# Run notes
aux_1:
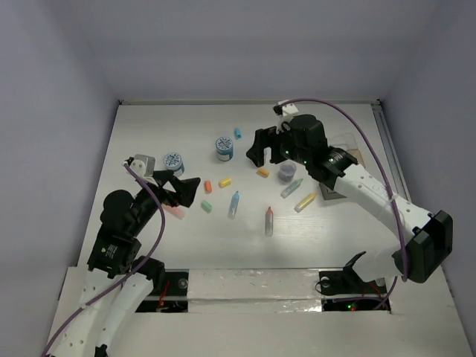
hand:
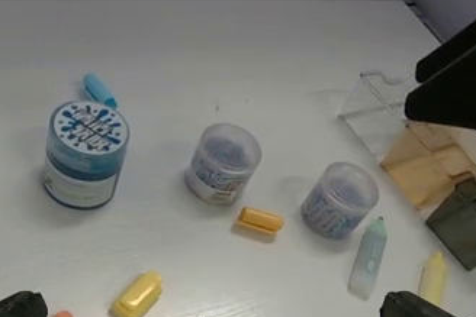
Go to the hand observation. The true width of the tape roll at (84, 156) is 6 cm.
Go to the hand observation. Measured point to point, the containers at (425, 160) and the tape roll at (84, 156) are 36 cm apart.
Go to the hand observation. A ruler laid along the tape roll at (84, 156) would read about 9 cm.
